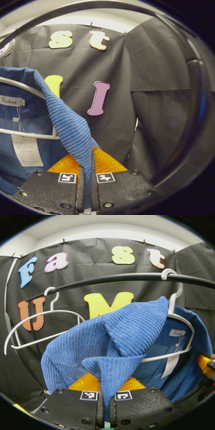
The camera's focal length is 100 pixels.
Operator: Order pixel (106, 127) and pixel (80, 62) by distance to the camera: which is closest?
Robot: pixel (80, 62)
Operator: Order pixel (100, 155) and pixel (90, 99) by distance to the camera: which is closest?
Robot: pixel (100, 155)
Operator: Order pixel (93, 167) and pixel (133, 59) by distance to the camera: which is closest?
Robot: pixel (93, 167)
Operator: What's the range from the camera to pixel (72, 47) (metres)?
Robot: 0.54
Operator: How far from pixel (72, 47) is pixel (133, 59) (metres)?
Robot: 0.51
